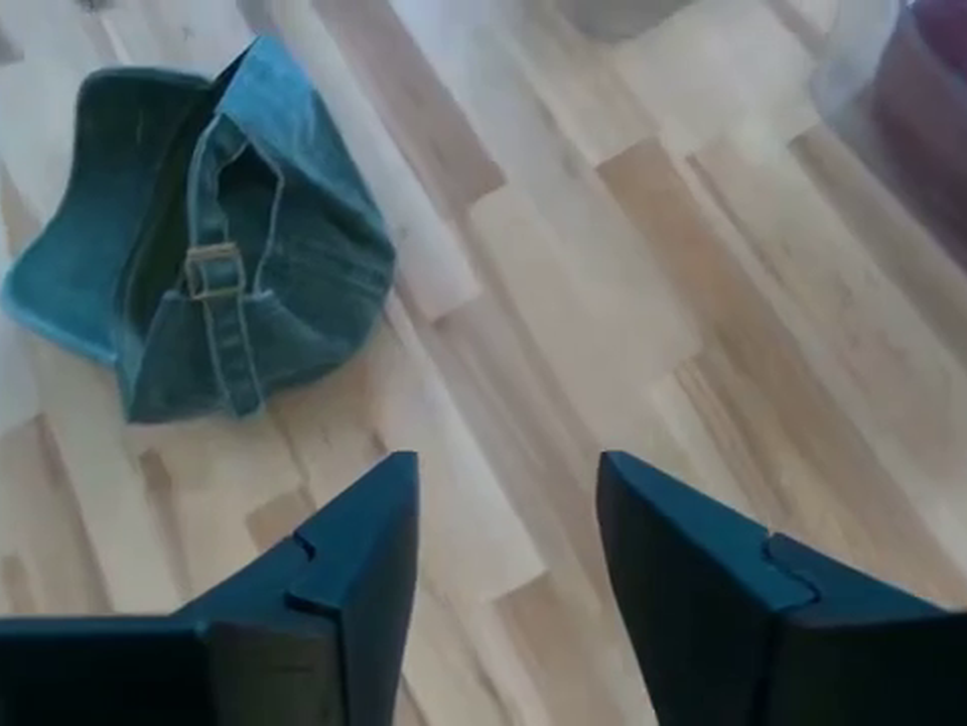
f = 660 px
**Does the TCP fall short of the grey hat after 45 cm along its heading?
Options: No | Yes**
No

**Where's the grey hat relative to the claw, left or right?
Options: right | left**
left

